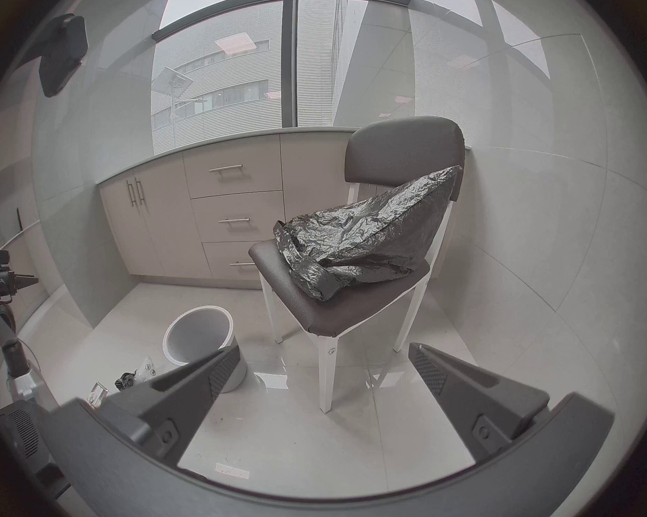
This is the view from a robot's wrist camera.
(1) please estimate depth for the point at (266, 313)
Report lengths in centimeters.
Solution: 85.6 centimeters from the camera.
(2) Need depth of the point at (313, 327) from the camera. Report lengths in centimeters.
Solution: About 26.0 centimeters.
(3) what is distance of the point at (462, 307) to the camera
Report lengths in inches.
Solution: It's 27.7 inches away.
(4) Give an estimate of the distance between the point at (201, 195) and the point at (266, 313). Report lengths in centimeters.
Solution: Somewhere around 63.9 centimeters.
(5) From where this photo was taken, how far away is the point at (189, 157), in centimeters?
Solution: 59.4 centimeters from the camera.
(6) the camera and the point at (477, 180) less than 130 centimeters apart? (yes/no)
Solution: yes
